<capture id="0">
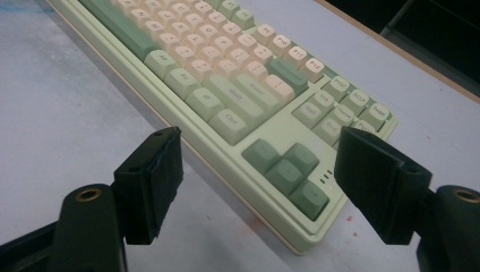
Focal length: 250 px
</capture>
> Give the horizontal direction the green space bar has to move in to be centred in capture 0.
Right.
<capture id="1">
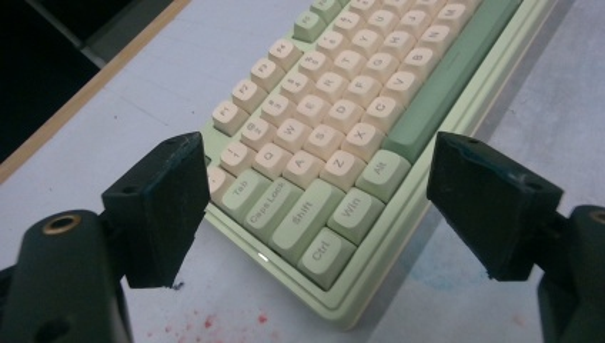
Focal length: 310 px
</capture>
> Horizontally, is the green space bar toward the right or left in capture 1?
Right.
